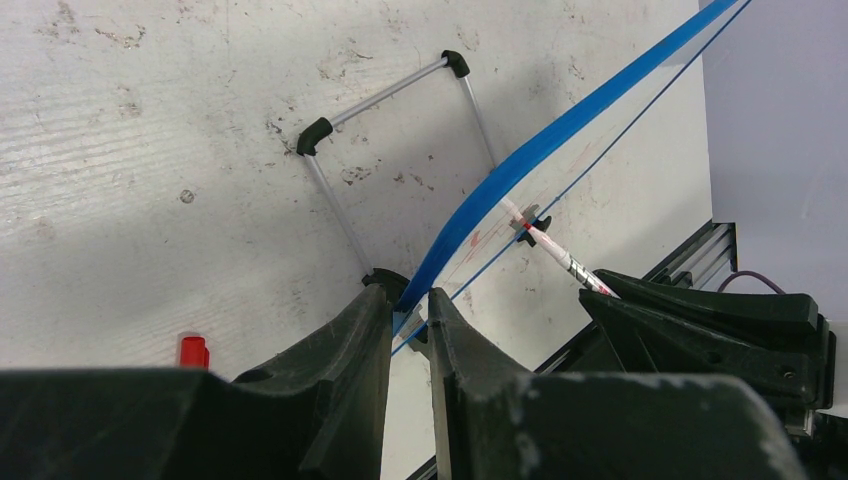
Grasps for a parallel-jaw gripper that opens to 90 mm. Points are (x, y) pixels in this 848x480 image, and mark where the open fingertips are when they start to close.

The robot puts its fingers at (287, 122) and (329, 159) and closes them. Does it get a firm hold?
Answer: Yes

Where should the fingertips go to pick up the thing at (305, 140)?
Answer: [[286, 118], [333, 156]]

